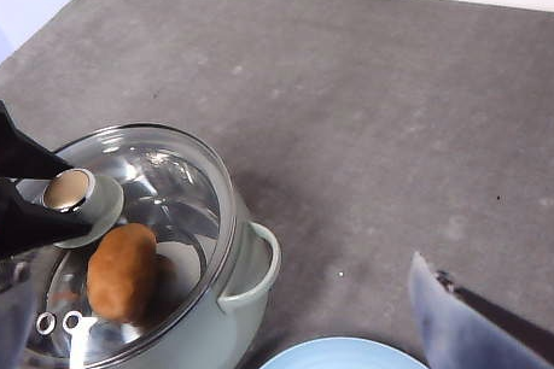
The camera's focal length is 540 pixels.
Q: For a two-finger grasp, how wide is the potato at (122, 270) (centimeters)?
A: approximately 6.3cm
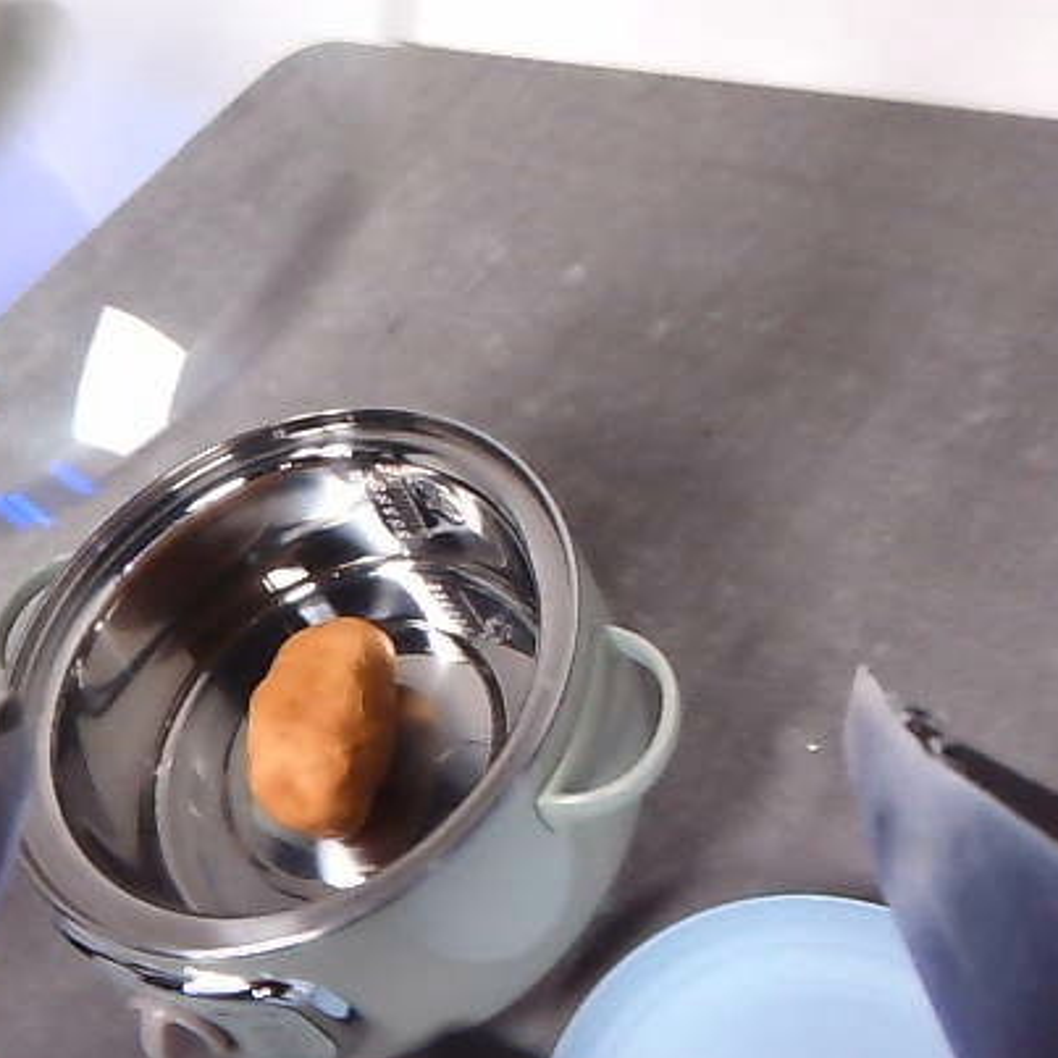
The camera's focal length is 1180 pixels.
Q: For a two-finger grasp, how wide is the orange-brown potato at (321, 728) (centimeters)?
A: approximately 6.1cm
